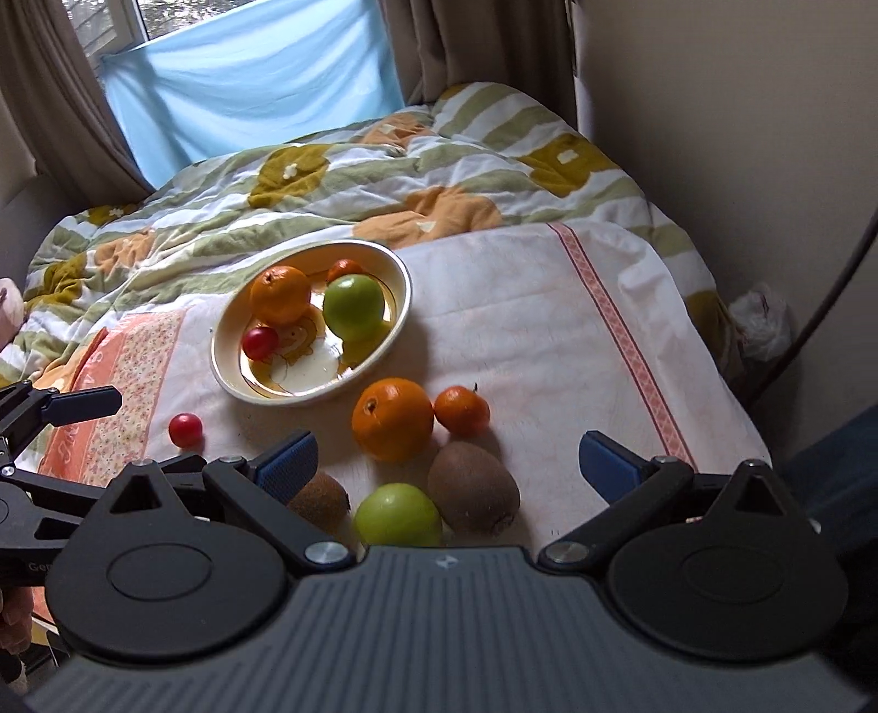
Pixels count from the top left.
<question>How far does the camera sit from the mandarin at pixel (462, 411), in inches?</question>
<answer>10.7</answer>
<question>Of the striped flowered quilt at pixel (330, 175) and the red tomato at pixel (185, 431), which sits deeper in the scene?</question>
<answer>striped flowered quilt</answer>
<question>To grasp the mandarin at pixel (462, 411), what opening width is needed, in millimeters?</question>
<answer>40</answer>
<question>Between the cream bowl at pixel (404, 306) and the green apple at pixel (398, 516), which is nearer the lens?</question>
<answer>green apple</answer>
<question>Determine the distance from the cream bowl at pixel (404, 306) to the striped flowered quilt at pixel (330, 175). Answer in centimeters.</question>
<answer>70.6</answer>
